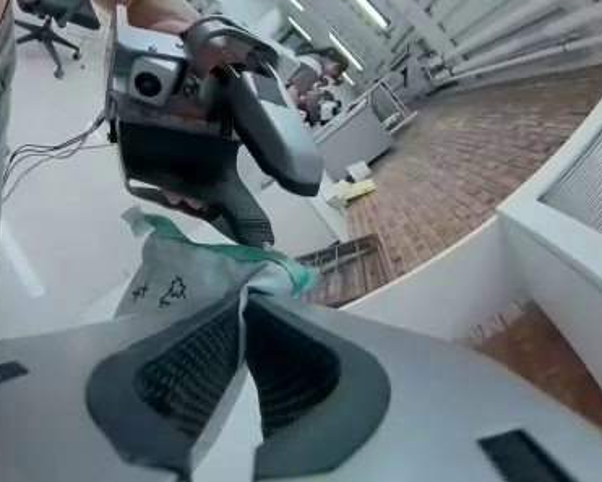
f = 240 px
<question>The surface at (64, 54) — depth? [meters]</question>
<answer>0.891 meters.</answer>
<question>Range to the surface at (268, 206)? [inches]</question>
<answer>58.0 inches.</answer>
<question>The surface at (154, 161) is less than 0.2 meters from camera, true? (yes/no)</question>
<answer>Yes.</answer>
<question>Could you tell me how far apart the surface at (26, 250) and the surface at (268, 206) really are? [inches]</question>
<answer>49.2 inches.</answer>
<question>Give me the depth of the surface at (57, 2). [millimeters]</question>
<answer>489 millimeters.</answer>
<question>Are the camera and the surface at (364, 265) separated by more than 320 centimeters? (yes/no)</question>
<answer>No.</answer>
